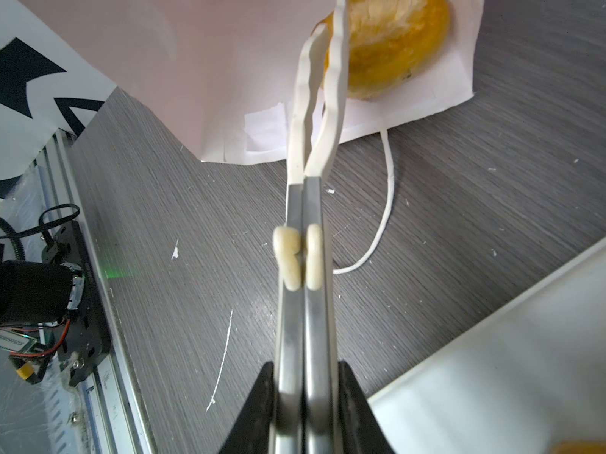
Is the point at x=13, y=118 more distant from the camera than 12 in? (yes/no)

yes

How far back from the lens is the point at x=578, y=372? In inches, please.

around 5.1 in

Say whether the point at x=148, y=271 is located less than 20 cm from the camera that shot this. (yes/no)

no

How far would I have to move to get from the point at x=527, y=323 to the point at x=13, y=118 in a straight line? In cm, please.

around 69.8 cm

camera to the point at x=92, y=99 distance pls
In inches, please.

around 18.2 in

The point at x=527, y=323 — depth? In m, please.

around 0.143 m

